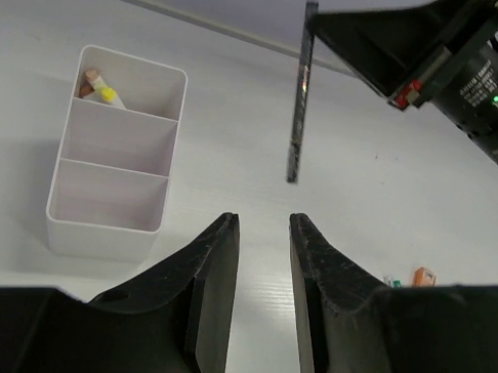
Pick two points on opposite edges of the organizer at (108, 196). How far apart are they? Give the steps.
Actual span ≈ 19.6 cm
Edge pixels: (95, 257), (138, 57)
Span in pixels = √((138 − 95)² + (257 − 57)²) = 205 px
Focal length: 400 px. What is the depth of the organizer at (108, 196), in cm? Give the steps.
Distance = focal length × actual span ÷ span in pixels = 400 × 19.6 ÷ 205 = 38.2 cm
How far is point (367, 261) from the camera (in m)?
0.527
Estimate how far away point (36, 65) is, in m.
0.474
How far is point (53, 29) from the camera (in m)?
0.514
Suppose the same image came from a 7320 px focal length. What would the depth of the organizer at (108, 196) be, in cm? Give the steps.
Distance = focal length × actual span ÷ span in pixels = 7320 × 19.6 ÷ 205 = 699.9 cm
